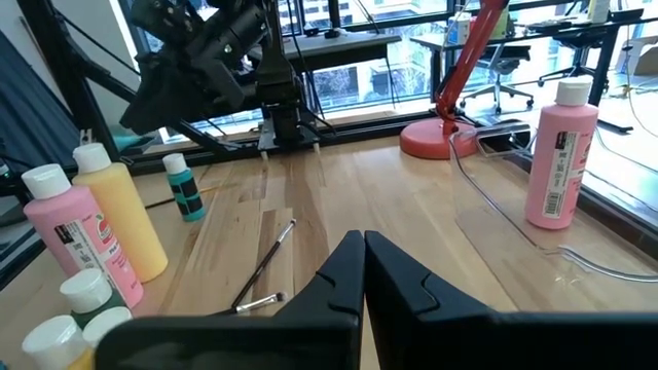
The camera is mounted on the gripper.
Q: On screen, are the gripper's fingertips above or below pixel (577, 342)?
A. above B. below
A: A
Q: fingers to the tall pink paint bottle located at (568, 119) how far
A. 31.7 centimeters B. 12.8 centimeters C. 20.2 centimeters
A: A
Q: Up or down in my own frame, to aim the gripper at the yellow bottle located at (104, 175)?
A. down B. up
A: A
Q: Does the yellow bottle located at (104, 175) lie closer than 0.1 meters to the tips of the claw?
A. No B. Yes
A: A
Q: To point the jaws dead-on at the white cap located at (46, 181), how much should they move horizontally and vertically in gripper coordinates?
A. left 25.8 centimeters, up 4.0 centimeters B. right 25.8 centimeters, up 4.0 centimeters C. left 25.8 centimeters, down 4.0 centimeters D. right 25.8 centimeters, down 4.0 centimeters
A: C
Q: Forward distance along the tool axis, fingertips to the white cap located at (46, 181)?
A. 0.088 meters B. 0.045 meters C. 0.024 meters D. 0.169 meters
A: D
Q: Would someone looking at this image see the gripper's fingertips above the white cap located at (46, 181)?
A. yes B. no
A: B
